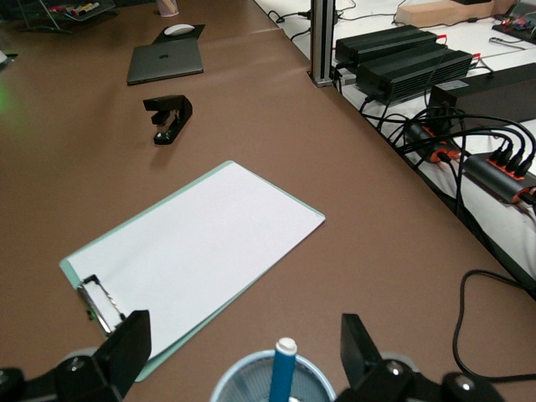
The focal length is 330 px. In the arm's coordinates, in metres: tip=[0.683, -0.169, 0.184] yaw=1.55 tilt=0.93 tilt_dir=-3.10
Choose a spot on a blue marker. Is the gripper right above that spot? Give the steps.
Blue marker: pixel (282, 368)
Where the gripper would land: (265, 382)
Offset right in the picture ≈ 0.014 m
Offset up in the picture ≈ 0.002 m
Picture right, in the arm's axes = (cos(yaw), sin(yaw)) = (cos(1.55), sin(1.55)) = (0.021, 1.000)
Picture up, in the arm's axes = (-sin(yaw), cos(yaw)) = (-1.000, 0.021)
Move = offset right × picture right + offset up × picture up = 0.014 × (0.021, 1.000) + 0.002 × (-1.000, 0.021) = (-0.002, 0.014) m
Target = tip + move = (0.683, -0.169) + (-0.002, 0.014) = (0.681, -0.155) m
Distance to move = √((-0.002)² + 0.014²) = 0.014 m
Lined up (within 0.02 m)? 0.014 < 0.02, so yes
